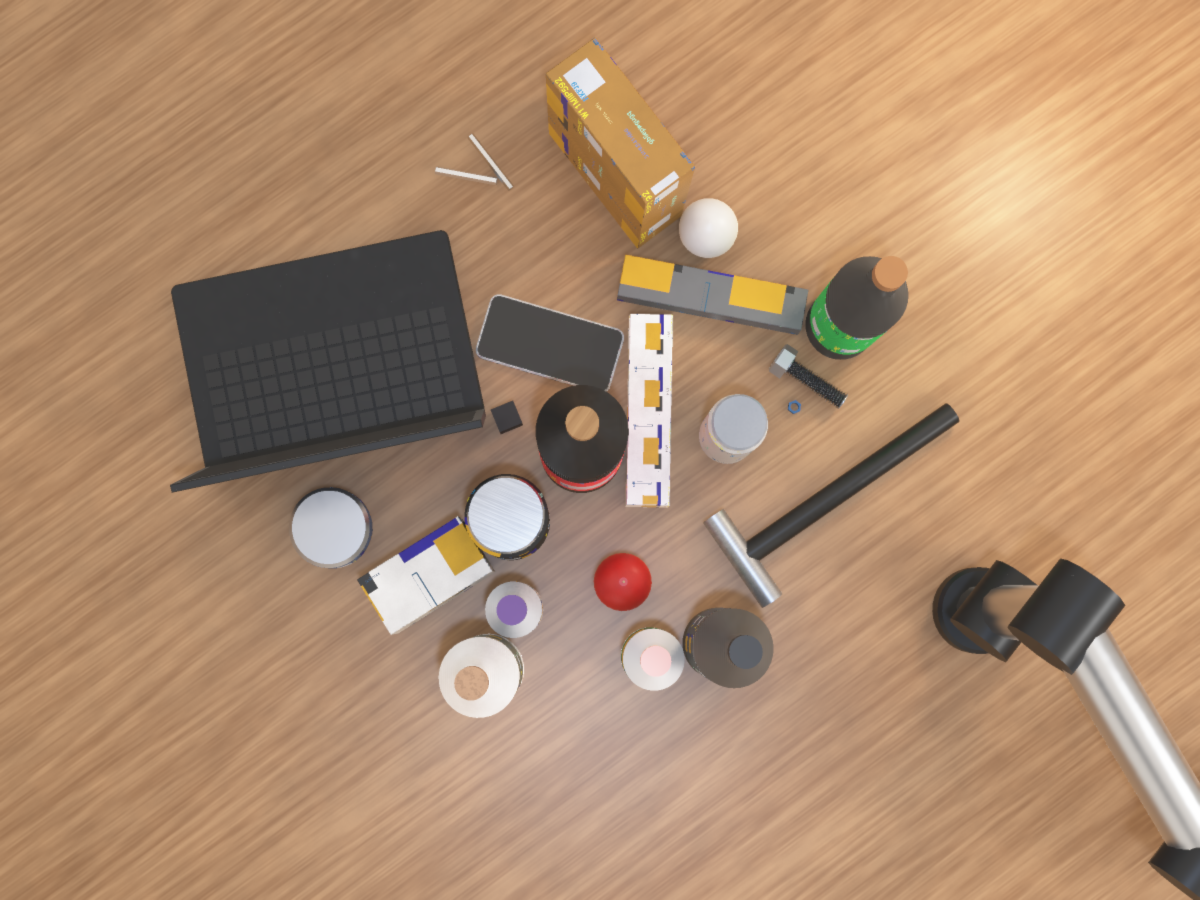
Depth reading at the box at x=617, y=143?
5.4 feet
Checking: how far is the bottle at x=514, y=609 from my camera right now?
5.5 feet
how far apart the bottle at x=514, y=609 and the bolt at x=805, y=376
1.3 feet
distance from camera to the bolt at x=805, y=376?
6.0 feet
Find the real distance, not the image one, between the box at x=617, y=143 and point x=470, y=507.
1.3 feet
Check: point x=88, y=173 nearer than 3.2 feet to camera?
no
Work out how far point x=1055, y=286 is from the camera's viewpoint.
6.1 feet
